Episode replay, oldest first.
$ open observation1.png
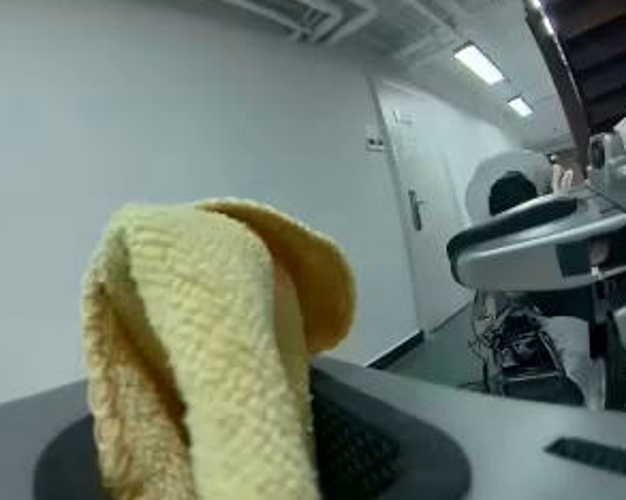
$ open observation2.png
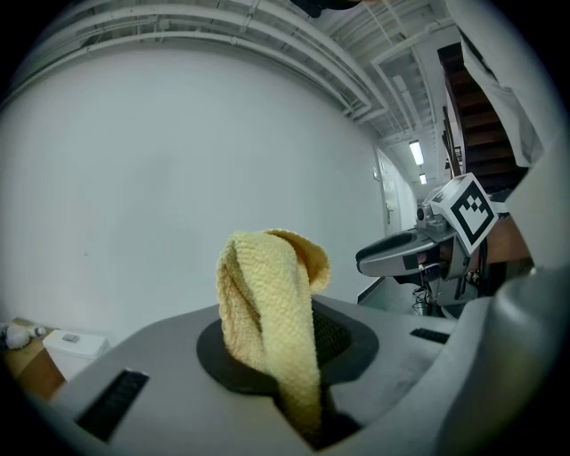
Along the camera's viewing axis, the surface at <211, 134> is 22.8 in out.
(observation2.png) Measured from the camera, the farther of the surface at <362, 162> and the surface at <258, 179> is the surface at <362, 162>.
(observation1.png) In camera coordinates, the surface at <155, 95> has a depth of 49.1 in.
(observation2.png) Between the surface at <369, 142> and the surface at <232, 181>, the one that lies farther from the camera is the surface at <369, 142>.
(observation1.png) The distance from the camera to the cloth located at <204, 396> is 2.5 in.
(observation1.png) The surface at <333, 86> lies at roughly 84.8 in from the camera.
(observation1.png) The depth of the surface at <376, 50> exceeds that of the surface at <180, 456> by 101.3 in.
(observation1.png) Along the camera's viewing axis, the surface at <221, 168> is 57.5 in out.
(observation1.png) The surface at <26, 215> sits 34.3 in from the camera.
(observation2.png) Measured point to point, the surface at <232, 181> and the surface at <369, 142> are 86.1 in apart.
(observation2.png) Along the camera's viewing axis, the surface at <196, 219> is 21.5 in out.
